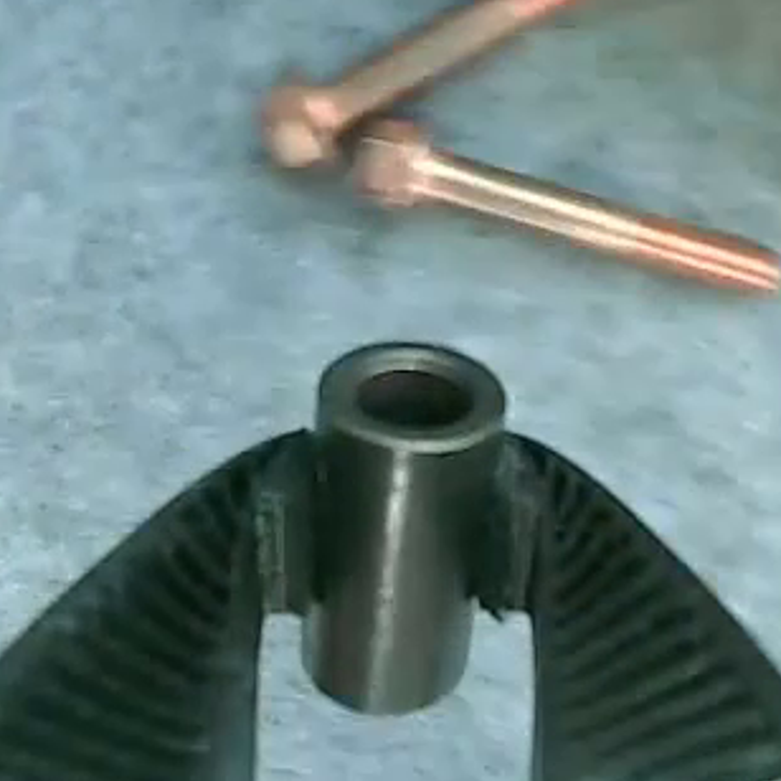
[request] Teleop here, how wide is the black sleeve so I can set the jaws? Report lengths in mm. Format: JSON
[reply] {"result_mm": 27}
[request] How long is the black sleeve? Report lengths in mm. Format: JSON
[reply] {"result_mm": 39}
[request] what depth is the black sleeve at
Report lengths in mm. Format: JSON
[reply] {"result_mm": 112}
